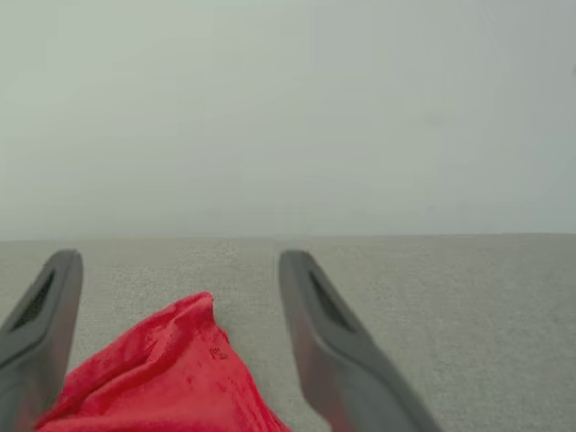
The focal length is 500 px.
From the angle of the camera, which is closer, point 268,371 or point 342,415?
point 342,415

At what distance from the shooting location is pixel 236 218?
2.324 ft

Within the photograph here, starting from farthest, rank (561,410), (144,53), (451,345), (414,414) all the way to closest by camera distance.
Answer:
(144,53) > (451,345) > (561,410) > (414,414)

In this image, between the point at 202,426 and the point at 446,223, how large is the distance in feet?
1.683

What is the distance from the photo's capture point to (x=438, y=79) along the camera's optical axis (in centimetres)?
63.1

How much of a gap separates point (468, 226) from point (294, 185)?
0.234 metres

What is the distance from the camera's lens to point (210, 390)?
311mm

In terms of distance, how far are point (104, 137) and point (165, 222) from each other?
0.150 meters

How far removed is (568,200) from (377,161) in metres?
0.241

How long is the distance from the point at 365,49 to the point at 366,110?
72 millimetres

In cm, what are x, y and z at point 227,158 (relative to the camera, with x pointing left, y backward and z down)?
(8.2, -66.8, -7.9)

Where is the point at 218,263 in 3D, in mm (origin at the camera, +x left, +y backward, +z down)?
(65, -466, 44)

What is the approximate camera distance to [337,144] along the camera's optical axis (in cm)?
66.3

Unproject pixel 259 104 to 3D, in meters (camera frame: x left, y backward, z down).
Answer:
(0.037, -0.636, -0.141)

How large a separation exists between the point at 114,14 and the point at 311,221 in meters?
0.371

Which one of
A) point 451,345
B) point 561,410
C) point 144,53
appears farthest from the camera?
point 144,53

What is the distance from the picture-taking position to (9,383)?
6.7 cm

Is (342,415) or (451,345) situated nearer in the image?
(342,415)

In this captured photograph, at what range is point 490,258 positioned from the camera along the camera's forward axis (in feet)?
1.582

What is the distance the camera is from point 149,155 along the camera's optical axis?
0.662 meters

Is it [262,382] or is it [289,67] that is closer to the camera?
[262,382]

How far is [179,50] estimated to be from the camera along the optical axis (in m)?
0.604

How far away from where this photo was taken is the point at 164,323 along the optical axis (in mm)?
344
